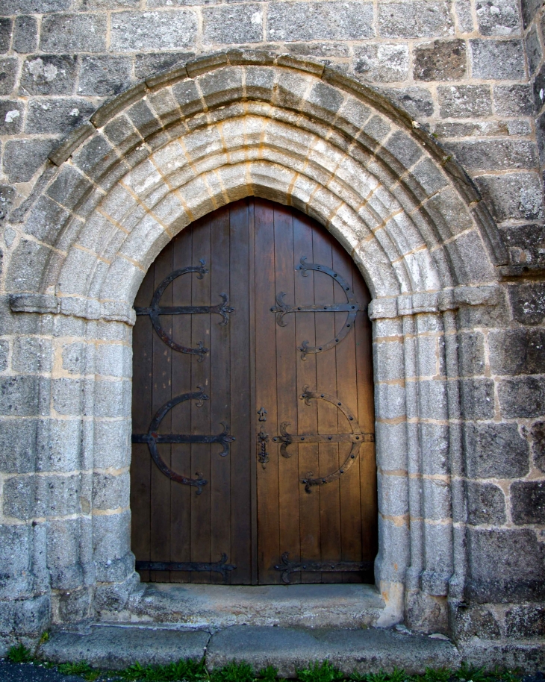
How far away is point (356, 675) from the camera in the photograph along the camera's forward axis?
266 centimetres

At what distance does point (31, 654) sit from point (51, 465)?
103 cm

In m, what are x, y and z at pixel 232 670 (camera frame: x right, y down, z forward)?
(-0.22, 1.78, 2.66)

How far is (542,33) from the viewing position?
298cm

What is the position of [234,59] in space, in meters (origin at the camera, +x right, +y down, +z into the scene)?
(-0.24, -1.78, 3.12)

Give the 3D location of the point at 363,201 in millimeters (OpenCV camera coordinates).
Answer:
(593, -911, 3234)

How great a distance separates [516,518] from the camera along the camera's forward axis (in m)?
2.80

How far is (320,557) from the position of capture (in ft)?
10.9

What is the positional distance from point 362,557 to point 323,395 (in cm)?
111

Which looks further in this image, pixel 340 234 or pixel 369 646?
pixel 340 234

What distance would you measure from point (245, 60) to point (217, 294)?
1.51m

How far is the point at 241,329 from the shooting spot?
3479mm

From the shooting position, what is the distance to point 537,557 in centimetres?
278

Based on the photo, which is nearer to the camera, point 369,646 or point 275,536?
point 369,646

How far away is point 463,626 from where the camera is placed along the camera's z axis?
2746 millimetres

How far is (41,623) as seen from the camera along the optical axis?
282cm

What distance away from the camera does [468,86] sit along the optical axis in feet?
10.3

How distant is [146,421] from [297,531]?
128 cm

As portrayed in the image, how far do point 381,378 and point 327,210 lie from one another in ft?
3.88

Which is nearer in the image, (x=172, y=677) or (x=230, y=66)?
(x=172, y=677)

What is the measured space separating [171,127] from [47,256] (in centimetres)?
114
